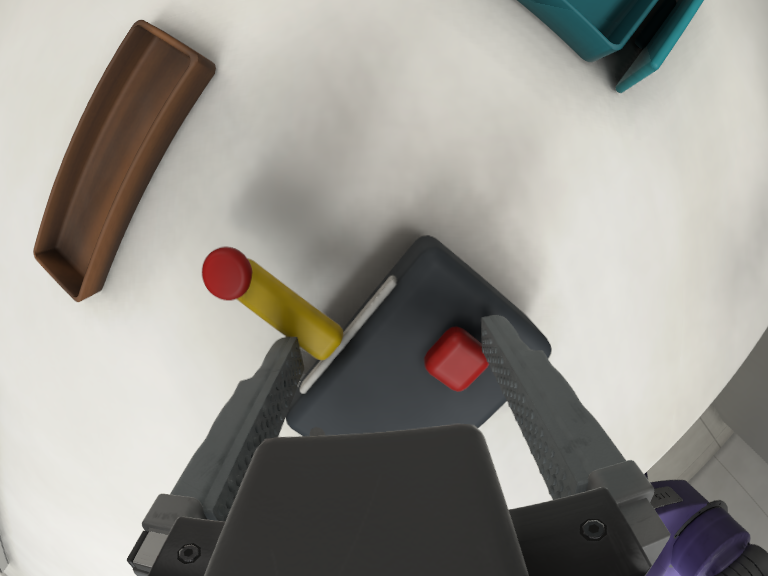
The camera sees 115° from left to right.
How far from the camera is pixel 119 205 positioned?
0.186m

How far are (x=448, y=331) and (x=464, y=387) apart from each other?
0.093 feet

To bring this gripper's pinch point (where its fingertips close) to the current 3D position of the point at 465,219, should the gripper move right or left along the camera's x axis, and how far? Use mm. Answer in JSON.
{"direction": "right", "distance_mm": 44}

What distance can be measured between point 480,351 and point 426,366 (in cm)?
2.6

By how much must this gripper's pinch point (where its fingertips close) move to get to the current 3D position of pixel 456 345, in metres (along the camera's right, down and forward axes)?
(0.029, 0.001, 0.001)

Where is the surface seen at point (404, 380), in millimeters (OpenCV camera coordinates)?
(10, 46, 186)

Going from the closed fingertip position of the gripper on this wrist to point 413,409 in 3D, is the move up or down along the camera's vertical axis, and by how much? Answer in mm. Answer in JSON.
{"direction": "down", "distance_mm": 38}

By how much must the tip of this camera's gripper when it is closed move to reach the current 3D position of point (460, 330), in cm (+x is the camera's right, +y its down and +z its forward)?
(3.2, -0.5, 0.5)

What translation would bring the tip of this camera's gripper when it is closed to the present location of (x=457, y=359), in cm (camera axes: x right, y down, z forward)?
(3.0, 0.8, 0.2)

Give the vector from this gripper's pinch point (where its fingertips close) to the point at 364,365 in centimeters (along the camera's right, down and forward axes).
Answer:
(-1.3, 1.3, 1.7)

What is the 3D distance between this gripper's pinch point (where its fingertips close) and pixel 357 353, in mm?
23

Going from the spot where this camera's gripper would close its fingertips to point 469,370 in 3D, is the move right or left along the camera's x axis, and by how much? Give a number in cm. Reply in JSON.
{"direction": "right", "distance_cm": 3.7}

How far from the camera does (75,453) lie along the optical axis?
0.924ft

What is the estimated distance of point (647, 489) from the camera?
5.8 cm

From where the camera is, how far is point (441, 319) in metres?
0.176

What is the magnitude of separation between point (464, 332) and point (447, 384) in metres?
0.026

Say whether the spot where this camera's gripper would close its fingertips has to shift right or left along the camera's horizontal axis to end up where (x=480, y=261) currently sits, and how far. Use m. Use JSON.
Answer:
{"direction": "right", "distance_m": 0.054}

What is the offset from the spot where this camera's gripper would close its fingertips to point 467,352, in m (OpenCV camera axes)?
(0.035, 0.004, 0.001)

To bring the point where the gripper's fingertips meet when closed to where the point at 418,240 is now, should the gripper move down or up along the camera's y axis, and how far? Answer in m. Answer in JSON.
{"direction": "up", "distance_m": 0.050}

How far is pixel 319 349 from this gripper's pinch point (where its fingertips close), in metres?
0.032
